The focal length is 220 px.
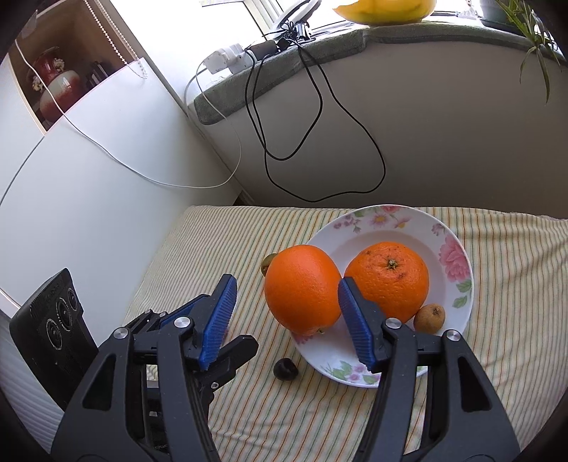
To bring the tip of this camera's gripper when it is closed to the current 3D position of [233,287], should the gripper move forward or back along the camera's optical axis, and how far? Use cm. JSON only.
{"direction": "back", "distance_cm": 2.0}

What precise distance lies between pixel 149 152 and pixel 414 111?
54.9 centimetres

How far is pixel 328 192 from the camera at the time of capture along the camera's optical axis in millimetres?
533

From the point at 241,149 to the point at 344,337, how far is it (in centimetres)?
48.2

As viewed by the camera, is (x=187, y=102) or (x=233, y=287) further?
(x=187, y=102)

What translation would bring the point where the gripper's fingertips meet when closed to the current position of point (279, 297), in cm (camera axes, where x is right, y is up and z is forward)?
(-0.5, -1.8, 2.7)

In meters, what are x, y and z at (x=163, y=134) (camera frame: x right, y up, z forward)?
(-0.297, 0.219, 0.440)

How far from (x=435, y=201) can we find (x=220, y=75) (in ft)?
1.923

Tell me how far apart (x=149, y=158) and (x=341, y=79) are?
0.433 metres

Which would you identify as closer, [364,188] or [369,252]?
[369,252]

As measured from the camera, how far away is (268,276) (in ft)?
0.563

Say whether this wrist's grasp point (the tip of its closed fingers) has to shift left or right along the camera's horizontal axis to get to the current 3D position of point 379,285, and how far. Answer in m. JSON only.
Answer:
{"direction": "right", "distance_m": 0.066}

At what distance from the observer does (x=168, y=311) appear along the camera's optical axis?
308 mm

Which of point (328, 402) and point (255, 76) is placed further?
point (255, 76)

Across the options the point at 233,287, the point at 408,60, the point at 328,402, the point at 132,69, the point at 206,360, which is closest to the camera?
the point at 206,360

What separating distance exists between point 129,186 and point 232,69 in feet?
1.144

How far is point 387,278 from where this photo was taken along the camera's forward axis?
141 mm

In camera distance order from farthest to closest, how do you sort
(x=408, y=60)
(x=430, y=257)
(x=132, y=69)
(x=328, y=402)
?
(x=132, y=69) → (x=408, y=60) → (x=430, y=257) → (x=328, y=402)

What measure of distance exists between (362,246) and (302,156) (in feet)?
0.999

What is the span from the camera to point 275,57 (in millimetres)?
304

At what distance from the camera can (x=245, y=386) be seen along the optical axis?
187 mm

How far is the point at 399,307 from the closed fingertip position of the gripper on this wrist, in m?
0.083

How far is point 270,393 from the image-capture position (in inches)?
6.83

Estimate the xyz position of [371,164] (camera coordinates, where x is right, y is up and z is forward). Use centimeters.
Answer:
(17.8, 12.4, 41.5)

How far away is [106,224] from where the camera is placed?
345 mm

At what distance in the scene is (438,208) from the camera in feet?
0.704

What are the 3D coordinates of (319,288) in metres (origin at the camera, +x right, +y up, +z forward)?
(0.024, -0.045, 0.149)
